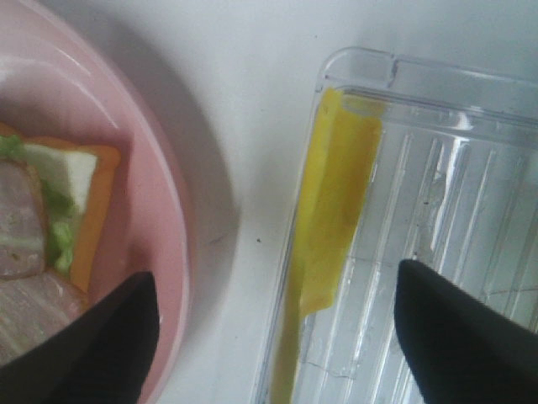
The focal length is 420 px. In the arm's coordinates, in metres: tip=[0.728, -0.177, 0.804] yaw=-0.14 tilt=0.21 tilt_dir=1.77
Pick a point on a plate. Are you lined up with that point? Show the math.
Plate: pixel (60, 90)
Where the gripper would land: (276, 237)
Gap right in the image ≈ -0.087 m
Gap up in the image ≈ 0.059 m
Image right, in the arm's axes = (cos(yaw), sin(yaw)) = (cos(-0.14), sin(-0.14)) = (0.990, -0.140)
Image up, in the arm's axes = (-sin(yaw), cos(yaw)) = (0.140, 0.990)
Move = gap right × image right + gap up × image up = -0.087 × (0.990, -0.140) + 0.059 × (0.140, 0.990) = (-0.078, 0.071) m
New position = tip + move = (0.728, -0.177) + (-0.078, 0.071) = (0.650, -0.106) m
Distance to move = √((-0.078)² + 0.071²) = 0.105 m
Lined up (within 0.02 m)? 0.105 ≥ 0.02, so no
